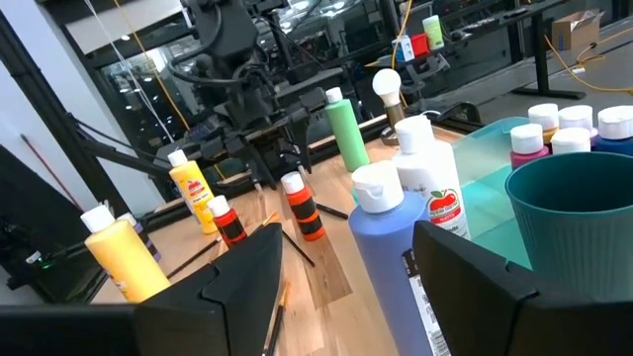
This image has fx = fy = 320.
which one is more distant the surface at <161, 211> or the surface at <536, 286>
The surface at <161, 211>
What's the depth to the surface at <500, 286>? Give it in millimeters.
Around 63 millimeters
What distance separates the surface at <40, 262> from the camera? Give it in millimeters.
Around 743 millimeters
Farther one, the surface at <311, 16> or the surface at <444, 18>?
The surface at <311, 16>
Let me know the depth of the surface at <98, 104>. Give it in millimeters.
Around 2954 millimeters
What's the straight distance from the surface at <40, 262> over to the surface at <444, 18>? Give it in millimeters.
Around 3252 millimeters
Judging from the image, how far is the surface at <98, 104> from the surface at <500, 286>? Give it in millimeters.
Around 3658 millimeters
